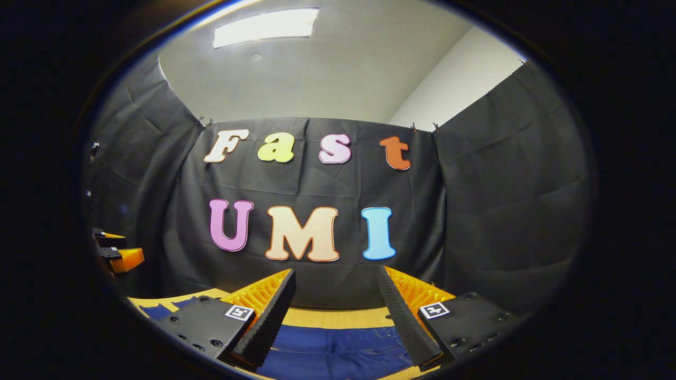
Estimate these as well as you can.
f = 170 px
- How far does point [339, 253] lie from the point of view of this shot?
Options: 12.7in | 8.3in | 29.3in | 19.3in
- 29.3in
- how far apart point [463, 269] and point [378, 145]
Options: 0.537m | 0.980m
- 0.980m
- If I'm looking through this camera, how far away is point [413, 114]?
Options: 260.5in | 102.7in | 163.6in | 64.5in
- 64.5in
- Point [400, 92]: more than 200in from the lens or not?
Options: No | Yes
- No
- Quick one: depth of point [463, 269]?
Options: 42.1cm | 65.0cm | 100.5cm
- 65.0cm
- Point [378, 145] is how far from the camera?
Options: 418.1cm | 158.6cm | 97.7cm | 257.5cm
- 97.7cm
